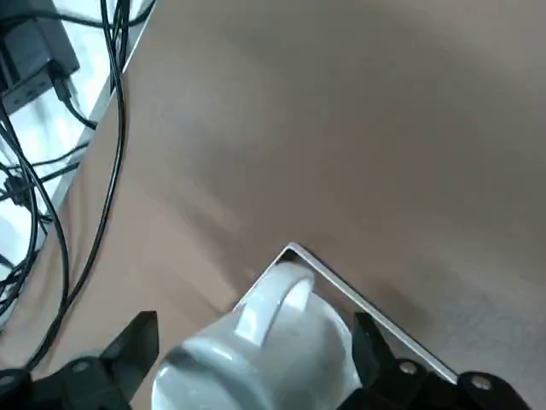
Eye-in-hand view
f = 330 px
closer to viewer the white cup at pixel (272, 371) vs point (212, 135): the white cup at pixel (272, 371)
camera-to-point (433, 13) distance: 23 cm
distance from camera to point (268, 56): 26 cm
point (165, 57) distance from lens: 28 cm
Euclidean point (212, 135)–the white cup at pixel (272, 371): 20 cm
